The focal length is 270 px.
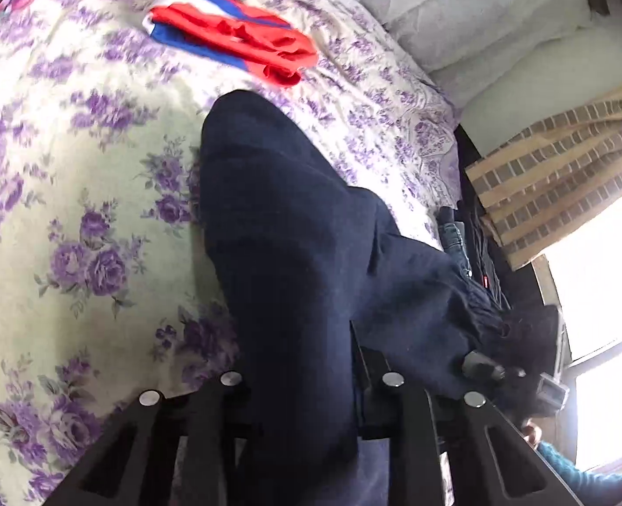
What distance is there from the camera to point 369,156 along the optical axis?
0.380m

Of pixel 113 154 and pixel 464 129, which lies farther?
pixel 464 129

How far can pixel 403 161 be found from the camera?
0.533 metres

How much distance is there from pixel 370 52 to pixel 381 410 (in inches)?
25.29

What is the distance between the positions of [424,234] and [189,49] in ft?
1.385

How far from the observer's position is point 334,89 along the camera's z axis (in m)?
0.417

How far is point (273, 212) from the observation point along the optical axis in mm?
110

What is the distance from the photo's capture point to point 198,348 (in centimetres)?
12.0

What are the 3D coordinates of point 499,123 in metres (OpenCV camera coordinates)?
(0.663, -0.463, 0.702)

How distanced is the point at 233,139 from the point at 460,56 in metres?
0.858

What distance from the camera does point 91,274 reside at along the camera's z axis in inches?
3.74

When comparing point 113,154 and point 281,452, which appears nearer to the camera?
point 281,452

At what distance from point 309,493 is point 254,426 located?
28 millimetres

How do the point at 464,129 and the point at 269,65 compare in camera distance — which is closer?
the point at 269,65

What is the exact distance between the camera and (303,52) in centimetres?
27.5

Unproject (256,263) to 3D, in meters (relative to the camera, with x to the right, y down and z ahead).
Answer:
(-0.021, 0.004, 0.101)

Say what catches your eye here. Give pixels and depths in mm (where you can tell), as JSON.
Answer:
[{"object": "dark navy pants", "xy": [297, 244], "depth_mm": 103}, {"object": "bed", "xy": [73, 217]}]

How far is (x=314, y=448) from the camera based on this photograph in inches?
2.51
